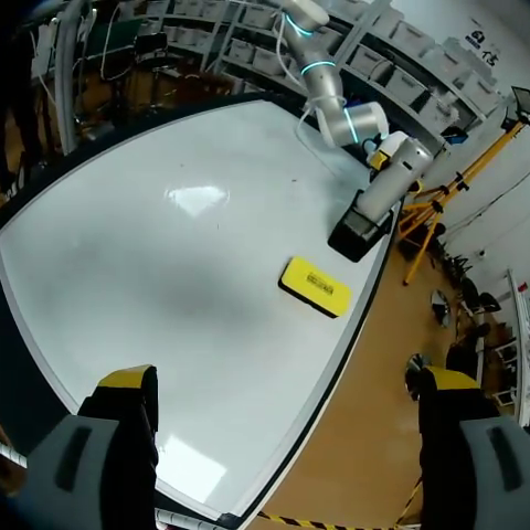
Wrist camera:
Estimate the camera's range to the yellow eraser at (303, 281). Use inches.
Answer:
13.2 in
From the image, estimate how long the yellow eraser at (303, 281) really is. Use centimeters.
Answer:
11.0 cm
